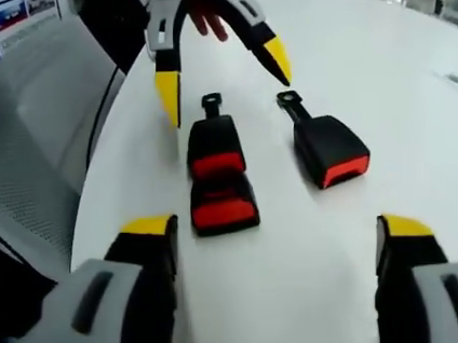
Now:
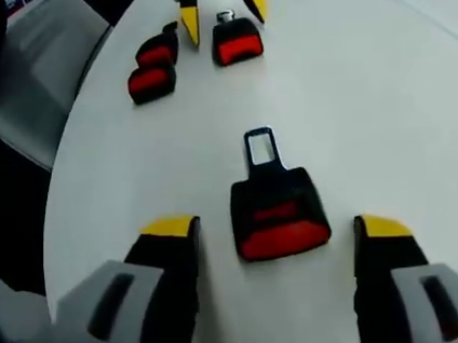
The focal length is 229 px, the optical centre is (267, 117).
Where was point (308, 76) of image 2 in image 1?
[414, 202]
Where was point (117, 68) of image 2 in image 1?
[142, 148]
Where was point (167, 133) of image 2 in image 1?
[269, 287]
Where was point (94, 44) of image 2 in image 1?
[103, 91]
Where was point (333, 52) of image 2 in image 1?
[425, 167]
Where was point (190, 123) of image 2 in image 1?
[300, 274]
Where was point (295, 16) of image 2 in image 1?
[370, 110]
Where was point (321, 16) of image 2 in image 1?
[396, 112]
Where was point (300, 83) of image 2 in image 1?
[410, 213]
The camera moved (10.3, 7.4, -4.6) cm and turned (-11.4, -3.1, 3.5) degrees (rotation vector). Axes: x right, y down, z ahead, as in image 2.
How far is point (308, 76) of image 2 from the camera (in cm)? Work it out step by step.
Match in image 1: (414, 202)
Lens distortion: too large to triangulate
Estimated depth ≈ 21.0 cm
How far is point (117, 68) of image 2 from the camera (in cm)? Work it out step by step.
Match in image 1: (142, 148)
Lens distortion: too large to triangulate
Estimated depth ≈ 29.5 cm
